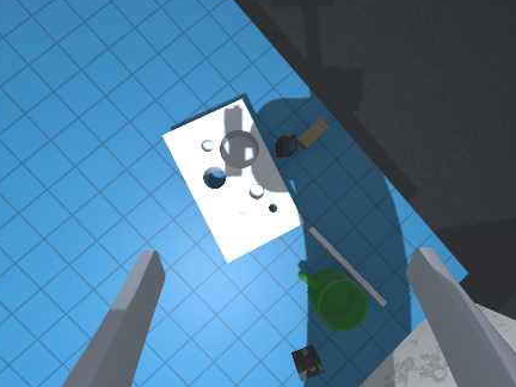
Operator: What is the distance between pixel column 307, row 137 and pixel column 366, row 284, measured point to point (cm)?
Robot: 25 cm
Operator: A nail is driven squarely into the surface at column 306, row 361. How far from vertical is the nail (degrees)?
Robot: 90°
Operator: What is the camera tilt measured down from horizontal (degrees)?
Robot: 86°
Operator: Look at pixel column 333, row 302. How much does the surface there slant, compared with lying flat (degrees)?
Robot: 0°
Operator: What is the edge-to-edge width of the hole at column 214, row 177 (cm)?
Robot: 3 cm
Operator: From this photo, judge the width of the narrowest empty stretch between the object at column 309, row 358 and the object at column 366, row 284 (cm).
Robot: 12 cm
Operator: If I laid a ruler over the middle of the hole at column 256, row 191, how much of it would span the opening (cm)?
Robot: 2 cm
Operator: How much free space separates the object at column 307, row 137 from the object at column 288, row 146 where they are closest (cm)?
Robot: 1 cm
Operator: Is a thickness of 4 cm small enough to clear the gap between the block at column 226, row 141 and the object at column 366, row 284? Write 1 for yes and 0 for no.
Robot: 0
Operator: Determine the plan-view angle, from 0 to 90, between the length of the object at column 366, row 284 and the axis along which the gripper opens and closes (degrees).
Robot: 46°
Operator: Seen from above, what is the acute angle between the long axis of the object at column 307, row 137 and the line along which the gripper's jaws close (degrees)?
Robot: 43°
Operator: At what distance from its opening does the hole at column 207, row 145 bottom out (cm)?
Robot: 1 cm
